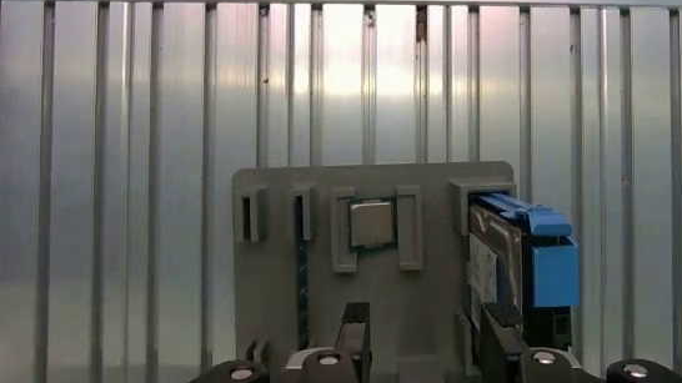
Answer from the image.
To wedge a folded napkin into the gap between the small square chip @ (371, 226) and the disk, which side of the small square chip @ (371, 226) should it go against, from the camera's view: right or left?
right
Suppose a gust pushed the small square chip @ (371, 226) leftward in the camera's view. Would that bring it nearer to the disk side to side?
no
